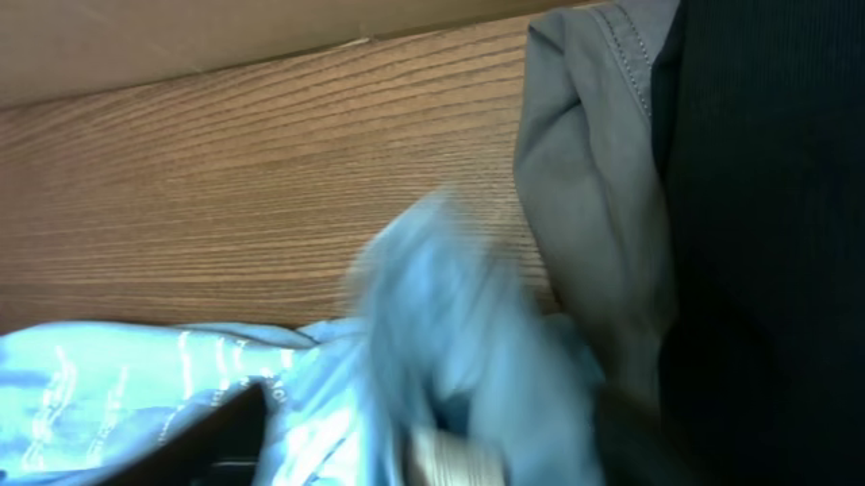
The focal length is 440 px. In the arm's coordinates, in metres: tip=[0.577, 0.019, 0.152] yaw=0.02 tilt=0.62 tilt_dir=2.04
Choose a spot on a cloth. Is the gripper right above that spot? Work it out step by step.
Cloth: pixel (758, 81)
Spot straight below the gripper: (511, 337)
Gap right in the image ≈ 0.071 m
Gap up in the image ≈ 0.071 m
Image right, in the arm's axes = (cos(yaw), sin(yaw)) = (cos(0.02), sin(0.02)) = (1.000, 0.020)
Image up, in the arm's axes = (-sin(yaw), cos(yaw)) = (-0.020, 1.000)
Move = gap right × image right + gap up × image up = 0.071 × (1.000, 0.020) + 0.071 × (-0.020, 1.000) = (0.070, 0.072) m
Target = tip + move = (0.577, 0.019) + (0.070, 0.072) = (0.647, 0.091) m
Distance to move = √(0.070² + 0.072²) = 0.100 m
Lined up (within 0.02 m)? 0.100 ≥ 0.02, so no
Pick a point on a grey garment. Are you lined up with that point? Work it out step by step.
Grey garment: pixel (584, 166)
Spot straight below the gripper: (511, 337)
Gap right in the image ≈ 0.039 m
Gap up in the image ≈ 0.077 m
Image right, in the arm's axes = (cos(yaw), sin(yaw)) = (cos(0.02), sin(0.02)) = (1.000, 0.020)
Image up, in the arm's axes = (-sin(yaw), cos(yaw)) = (-0.020, 1.000)
Move = gap right × image right + gap up × image up = 0.039 × (1.000, 0.020) + 0.077 × (-0.020, 1.000) = (0.037, 0.078) m
Target = tip + move = (0.577, 0.019) + (0.037, 0.078) = (0.614, 0.097) m
Distance to move = √(0.037² + 0.078²) = 0.086 m
Lined up (within 0.02 m)? 0.086 ≥ 0.02, so no
